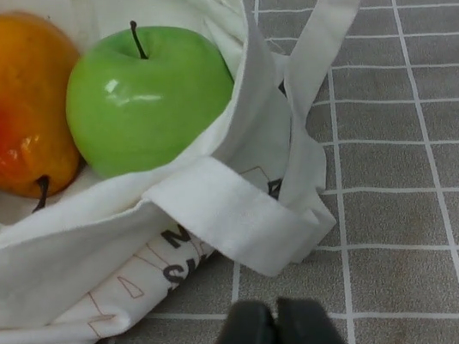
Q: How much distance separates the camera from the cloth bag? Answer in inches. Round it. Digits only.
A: 11
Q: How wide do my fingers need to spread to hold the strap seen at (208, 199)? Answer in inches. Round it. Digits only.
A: 1
